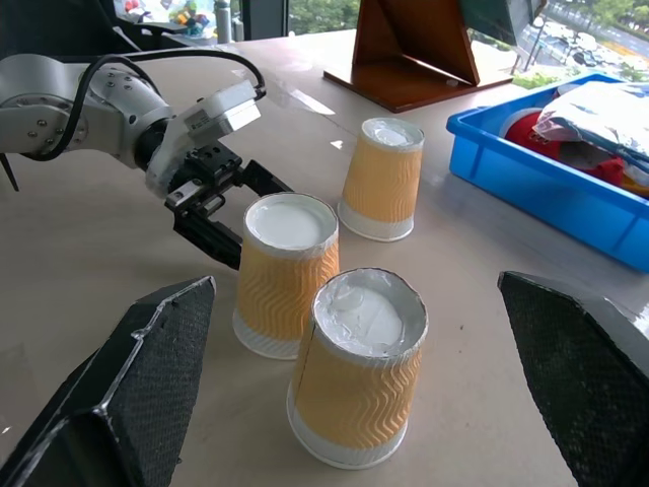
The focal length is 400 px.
Depth of the surface at (81, 127) from the viewer (m)? Tell me briefly. Looks like 0.286 m.
The surface at (441, 431) and the surface at (570, 220): distance (m)? Tell me briefly. Approximately 0.251 m.
How far from the camera would you say the surface at (441, 431) is (m)? Tell me briefly. 0.228 m or so.
